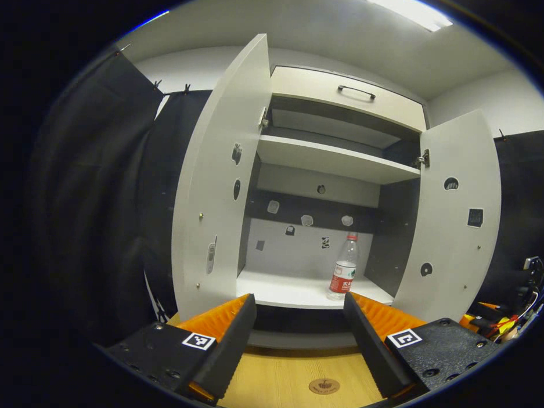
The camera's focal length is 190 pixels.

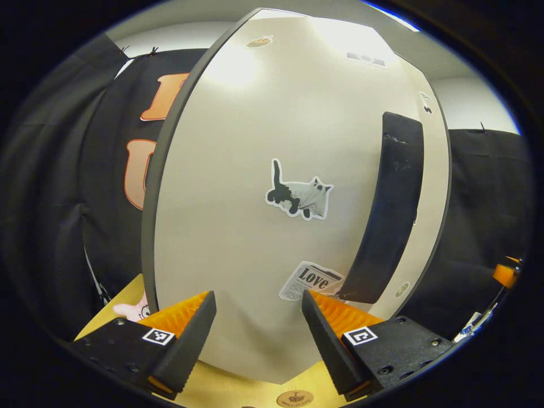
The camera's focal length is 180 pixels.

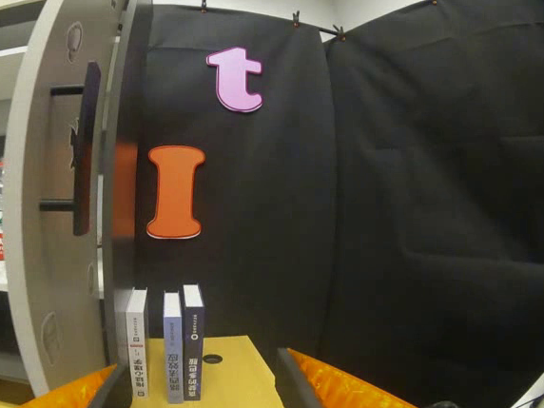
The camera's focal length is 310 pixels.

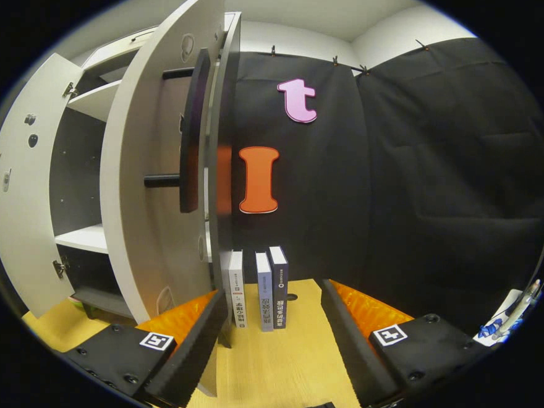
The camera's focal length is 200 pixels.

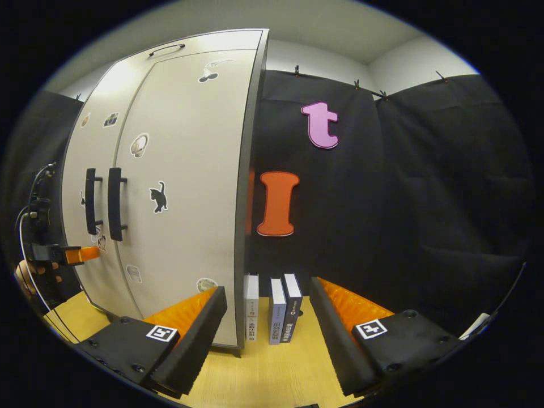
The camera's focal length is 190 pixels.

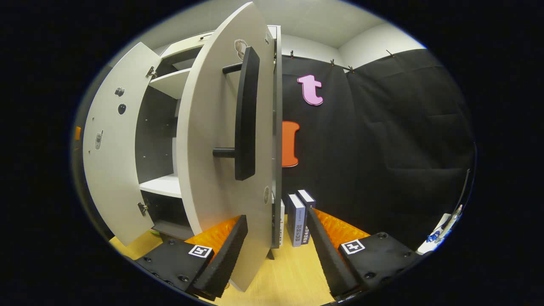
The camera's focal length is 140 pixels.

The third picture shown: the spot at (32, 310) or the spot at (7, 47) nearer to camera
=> The spot at (32, 310)
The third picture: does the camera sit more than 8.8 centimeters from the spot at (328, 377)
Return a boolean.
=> True
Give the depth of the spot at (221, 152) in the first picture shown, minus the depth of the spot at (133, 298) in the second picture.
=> -18.3 centimeters
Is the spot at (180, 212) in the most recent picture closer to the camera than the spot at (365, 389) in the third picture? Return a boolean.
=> False
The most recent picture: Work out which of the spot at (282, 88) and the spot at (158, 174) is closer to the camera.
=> The spot at (158, 174)
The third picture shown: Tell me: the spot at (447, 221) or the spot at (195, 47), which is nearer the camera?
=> The spot at (447, 221)
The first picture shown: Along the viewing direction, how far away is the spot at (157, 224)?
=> 77.7 centimeters
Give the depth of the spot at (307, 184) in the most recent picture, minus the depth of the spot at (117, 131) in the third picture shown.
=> 47.1 centimeters
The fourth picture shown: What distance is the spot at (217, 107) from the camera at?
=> 31.6 centimeters
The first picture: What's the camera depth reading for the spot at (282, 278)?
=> 59.9 centimeters
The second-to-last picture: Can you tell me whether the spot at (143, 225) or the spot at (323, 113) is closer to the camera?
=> The spot at (143, 225)
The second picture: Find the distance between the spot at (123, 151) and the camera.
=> 48.4 centimeters
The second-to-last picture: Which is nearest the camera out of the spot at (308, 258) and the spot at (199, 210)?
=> The spot at (199, 210)
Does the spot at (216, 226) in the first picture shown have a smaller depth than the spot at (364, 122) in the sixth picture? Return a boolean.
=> True
